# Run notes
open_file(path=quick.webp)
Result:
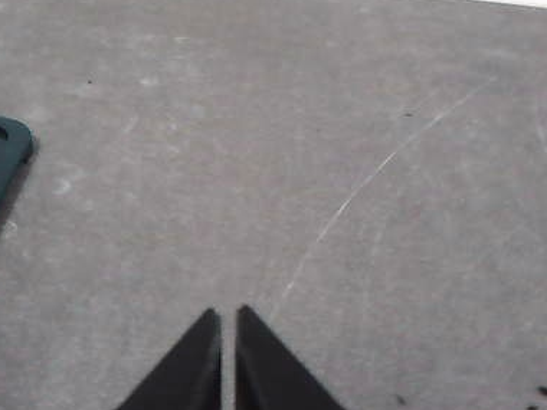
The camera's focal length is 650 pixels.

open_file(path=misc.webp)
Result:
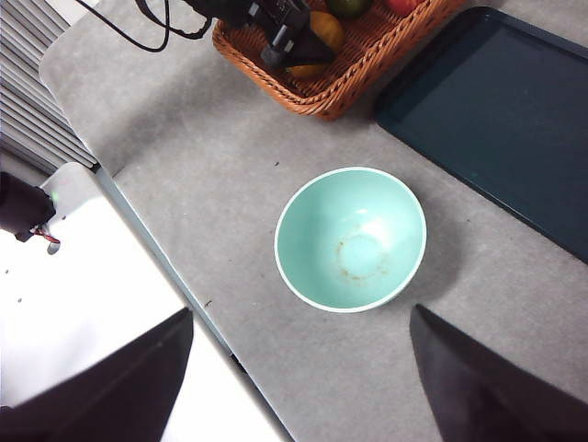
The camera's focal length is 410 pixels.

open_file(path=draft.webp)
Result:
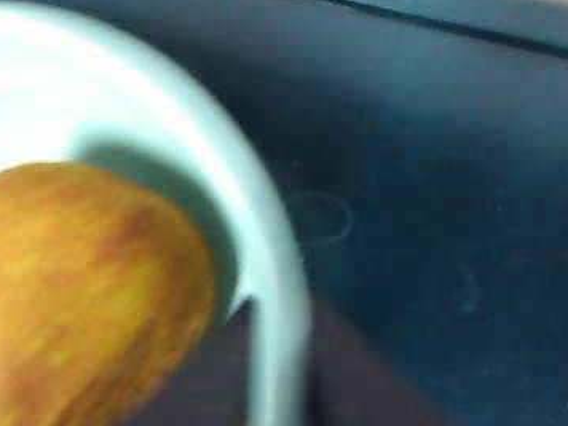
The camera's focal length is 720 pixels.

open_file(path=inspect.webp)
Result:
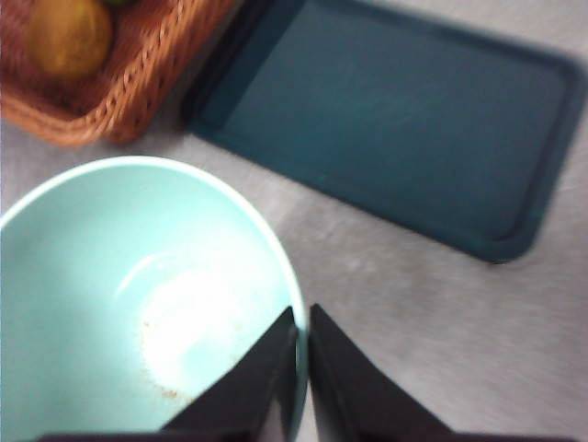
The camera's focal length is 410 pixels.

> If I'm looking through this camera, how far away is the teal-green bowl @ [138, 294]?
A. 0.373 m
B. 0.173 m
B
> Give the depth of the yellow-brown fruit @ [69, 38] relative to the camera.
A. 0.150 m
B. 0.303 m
B
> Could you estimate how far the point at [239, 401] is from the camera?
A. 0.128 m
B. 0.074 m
B
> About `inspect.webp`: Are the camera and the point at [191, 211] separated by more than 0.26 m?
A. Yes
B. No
B
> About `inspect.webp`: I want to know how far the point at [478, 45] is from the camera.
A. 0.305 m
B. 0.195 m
A
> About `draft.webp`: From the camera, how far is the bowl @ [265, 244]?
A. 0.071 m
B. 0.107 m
B
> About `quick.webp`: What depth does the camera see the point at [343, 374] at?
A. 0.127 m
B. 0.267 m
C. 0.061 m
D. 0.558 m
B
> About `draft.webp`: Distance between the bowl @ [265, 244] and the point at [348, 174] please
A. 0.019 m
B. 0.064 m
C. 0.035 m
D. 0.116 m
B
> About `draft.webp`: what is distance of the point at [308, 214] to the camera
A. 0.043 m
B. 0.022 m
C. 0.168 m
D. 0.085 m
C
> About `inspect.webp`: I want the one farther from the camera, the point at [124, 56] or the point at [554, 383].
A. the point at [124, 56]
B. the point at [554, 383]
A
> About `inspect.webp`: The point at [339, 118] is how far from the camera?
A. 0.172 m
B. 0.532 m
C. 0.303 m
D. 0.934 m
C
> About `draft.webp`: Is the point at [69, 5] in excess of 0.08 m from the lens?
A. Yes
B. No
A
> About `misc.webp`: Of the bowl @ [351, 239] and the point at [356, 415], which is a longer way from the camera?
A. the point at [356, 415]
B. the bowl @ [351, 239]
B
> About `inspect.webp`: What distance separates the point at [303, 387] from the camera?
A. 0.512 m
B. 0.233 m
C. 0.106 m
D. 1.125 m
C
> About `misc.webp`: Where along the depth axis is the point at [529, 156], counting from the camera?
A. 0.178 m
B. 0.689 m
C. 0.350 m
C
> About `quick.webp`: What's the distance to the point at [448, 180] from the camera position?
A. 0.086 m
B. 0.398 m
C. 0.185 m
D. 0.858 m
B
